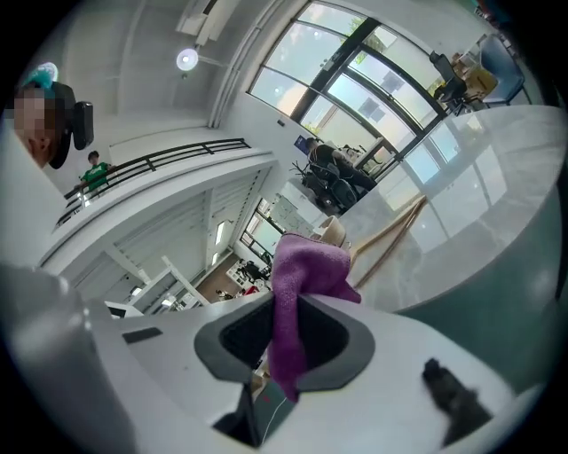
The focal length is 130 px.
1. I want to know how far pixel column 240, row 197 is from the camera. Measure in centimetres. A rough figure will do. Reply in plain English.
Pixel column 240, row 197 lies at roughly 403 centimetres from the camera.
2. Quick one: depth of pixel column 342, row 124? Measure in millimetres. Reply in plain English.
From the viewpoint of this photo, pixel column 342, row 124 is 2575 millimetres away.
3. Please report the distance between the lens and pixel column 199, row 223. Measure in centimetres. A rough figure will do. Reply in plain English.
The distance between the lens and pixel column 199, row 223 is 305 centimetres.
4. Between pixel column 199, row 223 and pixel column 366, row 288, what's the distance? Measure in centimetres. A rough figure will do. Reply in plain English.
The straight-line distance between pixel column 199, row 223 and pixel column 366, row 288 is 369 centimetres.
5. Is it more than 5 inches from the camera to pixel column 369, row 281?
Yes.
